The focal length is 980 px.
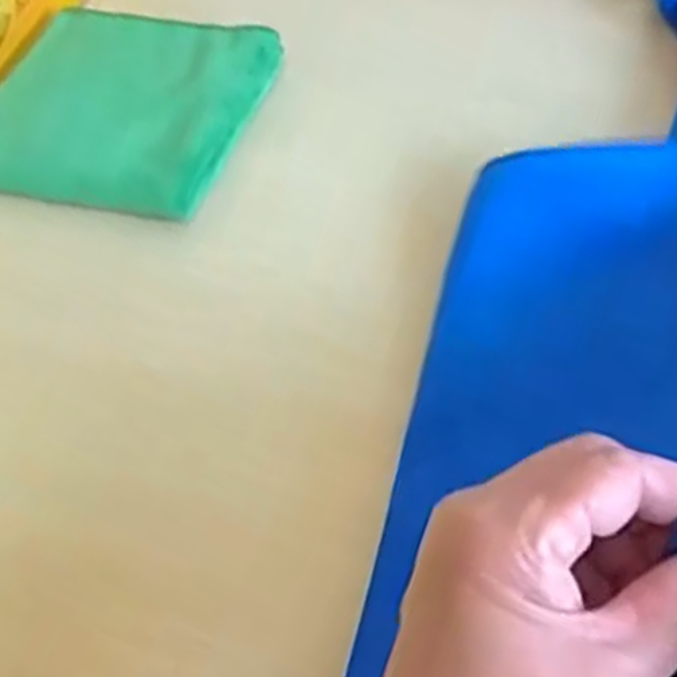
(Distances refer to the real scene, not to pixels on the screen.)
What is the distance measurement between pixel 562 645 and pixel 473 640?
0.021 m

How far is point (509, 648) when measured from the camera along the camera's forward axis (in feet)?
0.770

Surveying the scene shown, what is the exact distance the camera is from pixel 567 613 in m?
0.240

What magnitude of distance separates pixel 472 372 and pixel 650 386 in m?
0.081

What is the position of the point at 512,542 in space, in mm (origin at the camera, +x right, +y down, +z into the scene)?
(42, 49, 239)

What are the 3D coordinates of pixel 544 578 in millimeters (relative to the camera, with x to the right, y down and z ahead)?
(50, 58, 239)

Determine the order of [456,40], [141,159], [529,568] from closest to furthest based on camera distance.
[529,568] → [141,159] → [456,40]

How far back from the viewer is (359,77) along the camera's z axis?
0.639 meters

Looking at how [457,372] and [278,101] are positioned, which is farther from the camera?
[278,101]

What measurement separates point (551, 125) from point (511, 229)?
13.6cm

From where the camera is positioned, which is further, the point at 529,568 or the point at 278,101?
the point at 278,101

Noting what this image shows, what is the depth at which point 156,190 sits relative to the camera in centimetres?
57.9

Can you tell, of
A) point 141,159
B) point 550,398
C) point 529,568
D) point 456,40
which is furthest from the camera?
point 456,40

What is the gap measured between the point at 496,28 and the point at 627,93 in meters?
0.107

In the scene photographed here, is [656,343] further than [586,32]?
No

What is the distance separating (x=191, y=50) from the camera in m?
0.649

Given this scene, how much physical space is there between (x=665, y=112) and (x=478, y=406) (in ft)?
0.867

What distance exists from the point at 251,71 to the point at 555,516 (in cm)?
46.8

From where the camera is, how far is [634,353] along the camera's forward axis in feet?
1.486

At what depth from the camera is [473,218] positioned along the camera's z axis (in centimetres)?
51.2

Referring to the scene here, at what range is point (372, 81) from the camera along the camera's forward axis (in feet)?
2.082

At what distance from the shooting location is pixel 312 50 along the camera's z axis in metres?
0.663

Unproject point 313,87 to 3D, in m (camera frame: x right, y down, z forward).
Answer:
(-0.016, -0.164, 0.638)
